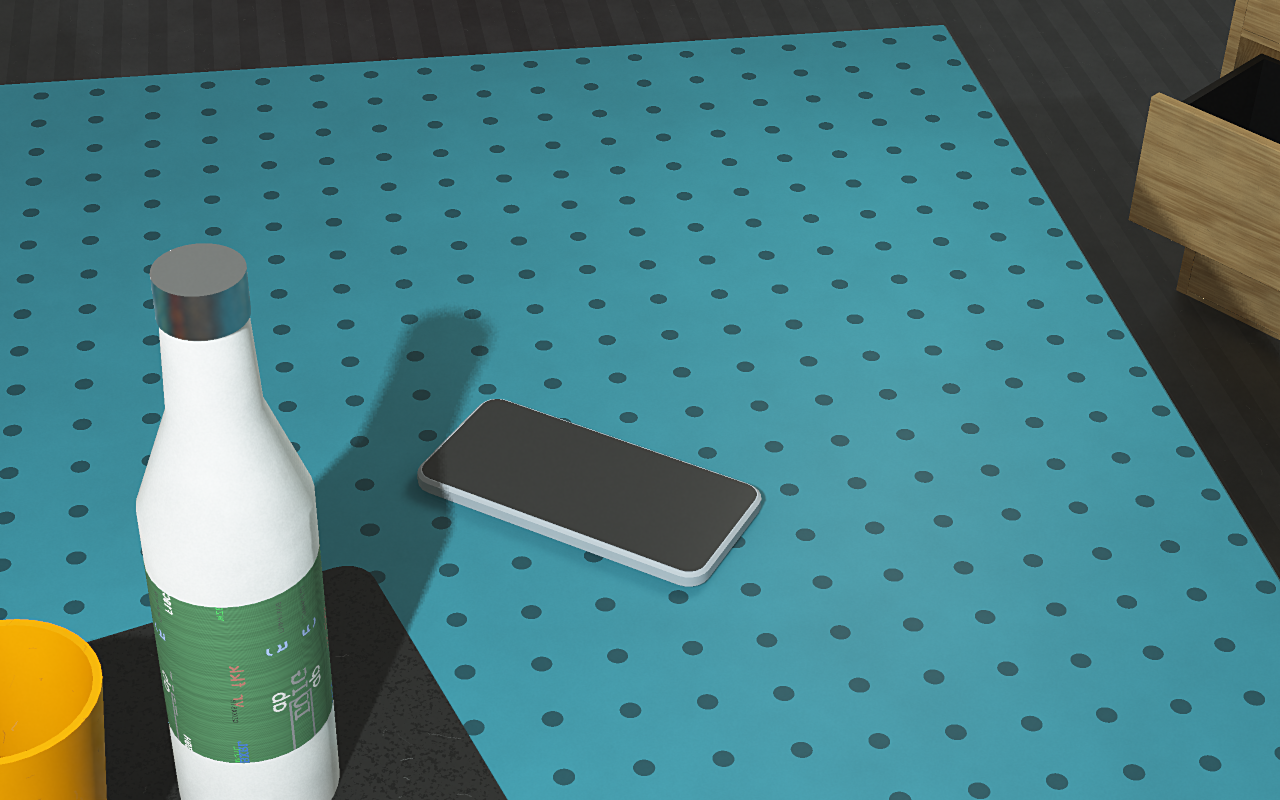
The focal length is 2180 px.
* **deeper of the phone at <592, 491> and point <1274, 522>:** point <1274, 522>
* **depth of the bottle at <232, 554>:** 0.718 metres
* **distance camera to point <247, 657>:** 0.747 metres
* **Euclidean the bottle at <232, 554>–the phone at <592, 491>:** 0.260 metres
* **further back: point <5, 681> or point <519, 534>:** point <519, 534>
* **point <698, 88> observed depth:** 1.255 metres
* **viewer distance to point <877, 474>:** 0.979 metres
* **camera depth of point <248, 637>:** 0.742 metres
